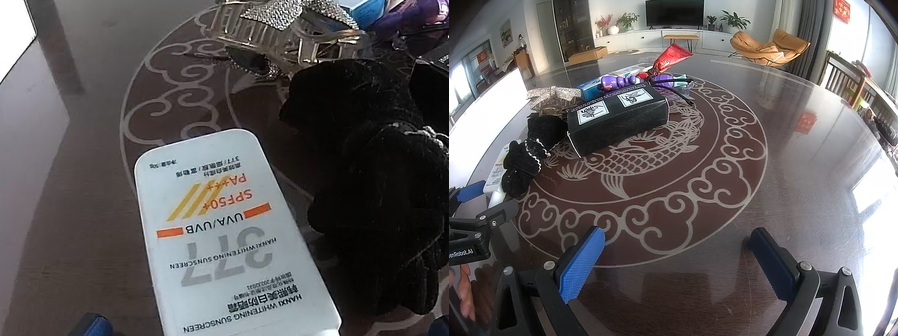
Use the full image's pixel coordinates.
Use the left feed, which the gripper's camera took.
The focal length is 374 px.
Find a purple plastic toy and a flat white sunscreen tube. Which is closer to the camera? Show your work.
Purple plastic toy: pixel (430, 11), depth: about 17.7 cm
Flat white sunscreen tube: pixel (227, 256), depth: about 9.8 cm
Depths: 9.8 < 17.7
Closer to the camera: flat white sunscreen tube
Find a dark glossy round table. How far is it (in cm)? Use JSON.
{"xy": [36, 181], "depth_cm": 15.4}
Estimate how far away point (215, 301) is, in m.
0.092
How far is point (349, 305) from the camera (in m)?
0.121
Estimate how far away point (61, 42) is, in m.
0.235
